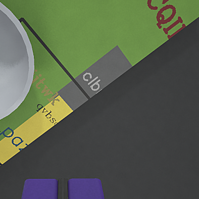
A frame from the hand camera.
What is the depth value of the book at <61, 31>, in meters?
The camera is 0.143 m from the book at <61, 31>.

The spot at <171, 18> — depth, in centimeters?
Estimated at 15.3 cm.

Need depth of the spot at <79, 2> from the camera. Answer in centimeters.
I'd say 13.9 cm.

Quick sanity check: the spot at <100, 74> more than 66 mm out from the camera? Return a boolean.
True

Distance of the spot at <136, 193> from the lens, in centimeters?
I'd say 21.8 cm.

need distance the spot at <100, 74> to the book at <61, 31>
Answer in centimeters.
I get 3.8 cm.

